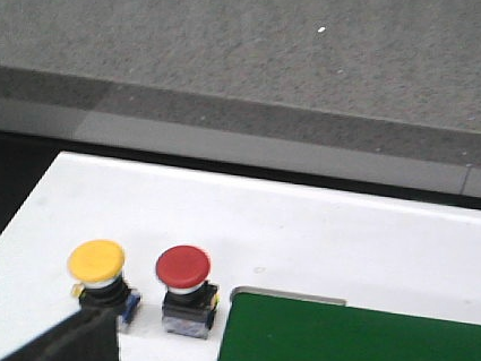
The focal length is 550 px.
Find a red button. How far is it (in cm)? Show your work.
Position in the image: (182, 266)
Edge pixels: (156, 267), (209, 267)
Size in pixels = 209 - 156 = 53 px
True size ≈ 3.7 cm
Distance from the camera = focal length * true size / size in pixels = 550 * 3.7 / 53 = 38.4 cm
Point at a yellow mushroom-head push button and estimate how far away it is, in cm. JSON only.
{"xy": [97, 260], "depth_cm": 39.4}
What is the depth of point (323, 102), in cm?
50.5
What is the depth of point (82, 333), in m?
0.085
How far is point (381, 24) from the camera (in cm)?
61.7
